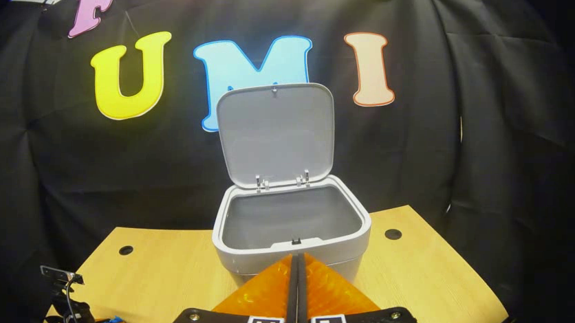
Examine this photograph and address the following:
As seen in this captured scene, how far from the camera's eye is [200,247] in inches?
21.41

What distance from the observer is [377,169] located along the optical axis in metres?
0.719

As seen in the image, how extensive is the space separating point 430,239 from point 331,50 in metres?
0.695

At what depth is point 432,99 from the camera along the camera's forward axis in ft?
2.109

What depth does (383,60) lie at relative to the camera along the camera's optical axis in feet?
1.977

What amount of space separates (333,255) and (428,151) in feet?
2.258

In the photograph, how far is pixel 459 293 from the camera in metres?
0.273

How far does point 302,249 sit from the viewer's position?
219mm

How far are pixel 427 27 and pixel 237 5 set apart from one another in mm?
694

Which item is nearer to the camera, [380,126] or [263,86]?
[263,86]

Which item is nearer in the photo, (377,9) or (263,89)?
(263,89)

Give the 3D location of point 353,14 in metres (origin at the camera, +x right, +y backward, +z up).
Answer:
(0.208, -0.539, 0.548)

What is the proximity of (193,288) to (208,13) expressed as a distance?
0.852 meters

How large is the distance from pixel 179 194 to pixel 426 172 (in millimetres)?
886

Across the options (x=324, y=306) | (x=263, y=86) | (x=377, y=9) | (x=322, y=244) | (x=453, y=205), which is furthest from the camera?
(x=453, y=205)

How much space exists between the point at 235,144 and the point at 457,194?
32.77 inches

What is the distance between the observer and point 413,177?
0.725 metres

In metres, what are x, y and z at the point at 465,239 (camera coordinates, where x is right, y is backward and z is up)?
(0.706, -0.606, -0.357)

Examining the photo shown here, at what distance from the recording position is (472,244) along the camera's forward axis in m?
0.569

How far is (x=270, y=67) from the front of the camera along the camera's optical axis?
567 mm

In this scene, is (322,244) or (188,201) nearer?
(322,244)

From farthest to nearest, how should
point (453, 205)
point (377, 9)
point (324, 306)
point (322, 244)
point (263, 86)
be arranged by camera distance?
point (453, 205) → point (377, 9) → point (263, 86) → point (322, 244) → point (324, 306)

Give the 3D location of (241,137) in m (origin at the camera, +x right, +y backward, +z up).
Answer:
(-0.072, -0.331, 0.043)
